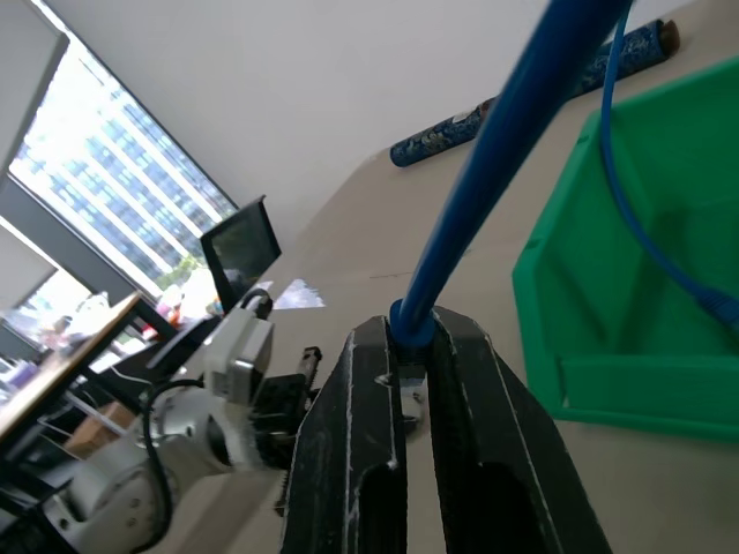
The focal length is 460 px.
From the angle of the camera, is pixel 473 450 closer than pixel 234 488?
Yes

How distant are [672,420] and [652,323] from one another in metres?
0.08

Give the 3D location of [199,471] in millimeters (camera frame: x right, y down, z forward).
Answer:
(-108, 129, 299)

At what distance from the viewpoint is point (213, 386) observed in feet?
0.89

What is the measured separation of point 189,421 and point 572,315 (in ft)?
0.77

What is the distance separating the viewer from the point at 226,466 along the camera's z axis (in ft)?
0.97

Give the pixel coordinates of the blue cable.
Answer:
(497, 173)

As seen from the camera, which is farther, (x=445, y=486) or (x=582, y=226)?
(x=582, y=226)

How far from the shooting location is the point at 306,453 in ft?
0.20

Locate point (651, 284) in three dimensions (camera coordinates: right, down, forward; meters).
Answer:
(0.153, 0.005, 0.239)

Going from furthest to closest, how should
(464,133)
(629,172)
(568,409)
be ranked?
(464,133)
(629,172)
(568,409)

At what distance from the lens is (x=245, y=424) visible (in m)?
0.28

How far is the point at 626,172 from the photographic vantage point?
25.6 centimetres

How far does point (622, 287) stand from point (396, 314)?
192 mm

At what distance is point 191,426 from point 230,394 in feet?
0.15

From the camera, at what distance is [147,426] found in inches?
11.26

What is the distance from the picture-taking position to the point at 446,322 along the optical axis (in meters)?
0.08

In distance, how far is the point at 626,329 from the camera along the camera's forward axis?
0.735ft
